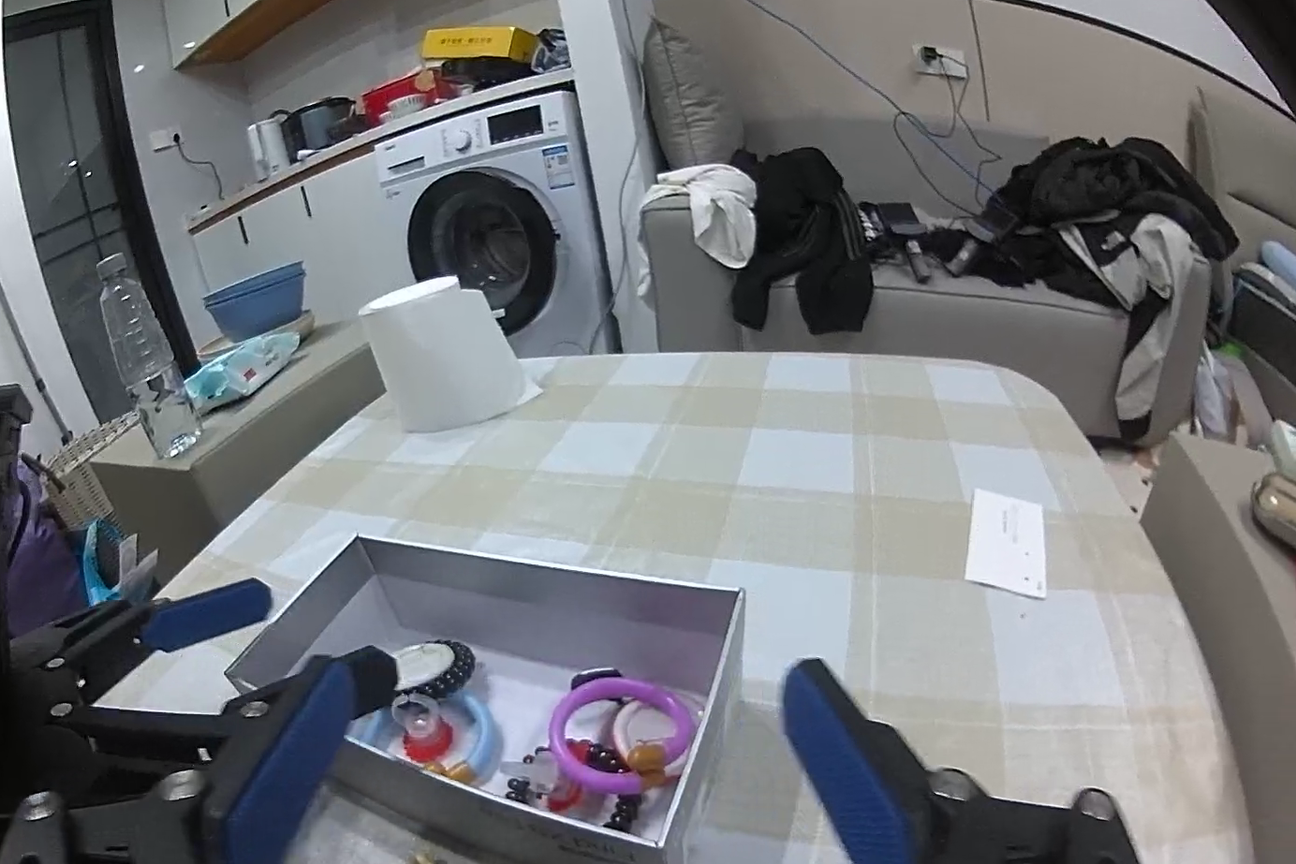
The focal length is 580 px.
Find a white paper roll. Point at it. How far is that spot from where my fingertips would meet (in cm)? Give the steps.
Where the fingertips would meet: at (575, 660), depth: about 12.9 cm
White paper roll: at (441, 351), depth: about 47.5 cm
Forward = object depth - fingertip depth = 47.5 - 12.9 = 34.6 cm
Right of the fingertips: about -11.2 cm
Down from the fingertips: about -16.5 cm
Distance = sqrt(forward^2 + right^2 + down^2) = sqrt(34.6^2 + (-11.2)^2 + (-16.5)^2) = 39.9 cm
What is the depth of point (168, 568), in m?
0.589
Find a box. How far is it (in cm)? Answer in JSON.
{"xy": [514, 43], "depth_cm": 115.8}
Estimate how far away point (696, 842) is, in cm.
17.6
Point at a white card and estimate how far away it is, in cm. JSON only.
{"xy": [1008, 554], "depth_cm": 25.0}
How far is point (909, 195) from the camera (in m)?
1.298
